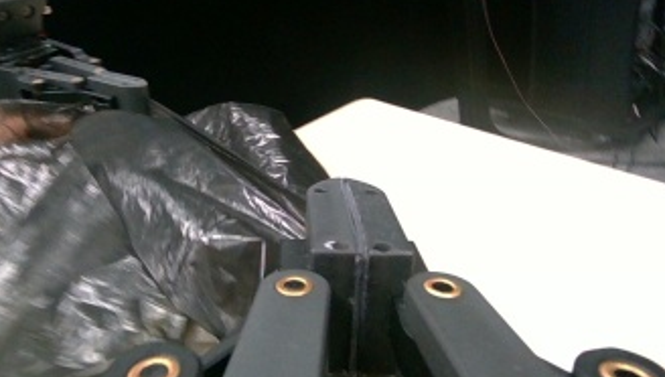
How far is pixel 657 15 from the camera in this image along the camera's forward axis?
1461mm

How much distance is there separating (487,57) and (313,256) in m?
1.610

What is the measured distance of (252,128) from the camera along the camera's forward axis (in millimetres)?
198

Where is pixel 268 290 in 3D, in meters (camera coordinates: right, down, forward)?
(-0.010, 0.016, 0.068)

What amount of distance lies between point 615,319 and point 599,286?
2.9cm

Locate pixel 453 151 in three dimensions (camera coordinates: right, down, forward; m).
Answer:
(0.142, -0.045, 0.535)

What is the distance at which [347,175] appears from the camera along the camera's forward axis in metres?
0.538

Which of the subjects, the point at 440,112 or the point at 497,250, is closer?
the point at 497,250

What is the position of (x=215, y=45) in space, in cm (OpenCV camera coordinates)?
(-31.0, -38.0, 114.3)

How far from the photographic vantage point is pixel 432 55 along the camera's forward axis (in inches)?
60.77

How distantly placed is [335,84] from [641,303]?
3.809 feet

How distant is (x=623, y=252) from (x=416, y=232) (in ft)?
0.523

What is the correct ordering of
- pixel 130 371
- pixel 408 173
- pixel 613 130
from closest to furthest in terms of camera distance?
pixel 130 371 → pixel 408 173 → pixel 613 130

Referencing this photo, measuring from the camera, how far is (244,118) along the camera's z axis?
205 mm

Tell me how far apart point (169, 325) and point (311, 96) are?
128.2 cm

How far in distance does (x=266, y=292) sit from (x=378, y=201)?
4.0 cm

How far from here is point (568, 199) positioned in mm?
419

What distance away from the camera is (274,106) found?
130.2cm

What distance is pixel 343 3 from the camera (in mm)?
1295

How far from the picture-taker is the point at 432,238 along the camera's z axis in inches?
16.23

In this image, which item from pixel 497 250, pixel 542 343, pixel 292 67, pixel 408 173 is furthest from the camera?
pixel 292 67

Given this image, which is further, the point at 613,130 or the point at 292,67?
the point at 613,130
